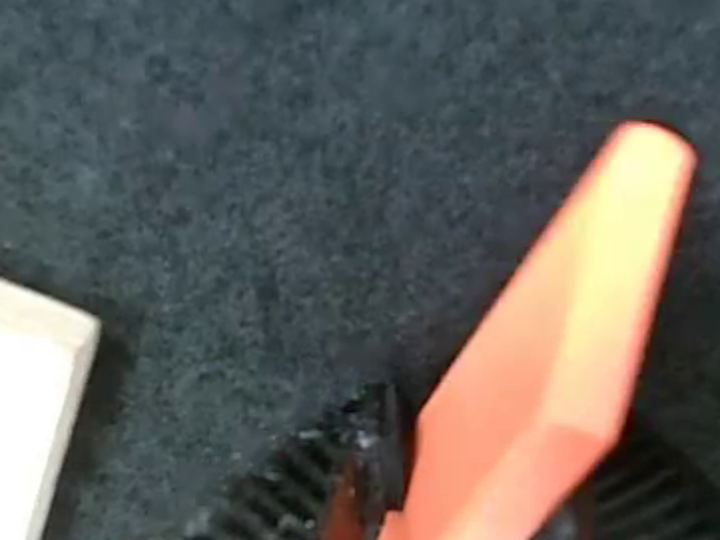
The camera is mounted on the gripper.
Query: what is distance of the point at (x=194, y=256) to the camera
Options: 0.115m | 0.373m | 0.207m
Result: 0.115m
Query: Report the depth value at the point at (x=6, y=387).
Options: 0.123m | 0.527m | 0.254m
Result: 0.123m
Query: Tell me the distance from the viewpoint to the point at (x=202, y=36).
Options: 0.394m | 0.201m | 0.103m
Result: 0.103m
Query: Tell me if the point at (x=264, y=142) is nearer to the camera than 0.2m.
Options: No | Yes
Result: Yes
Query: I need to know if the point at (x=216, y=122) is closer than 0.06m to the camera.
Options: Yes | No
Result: No
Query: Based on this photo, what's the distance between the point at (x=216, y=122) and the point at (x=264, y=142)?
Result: 0.006m
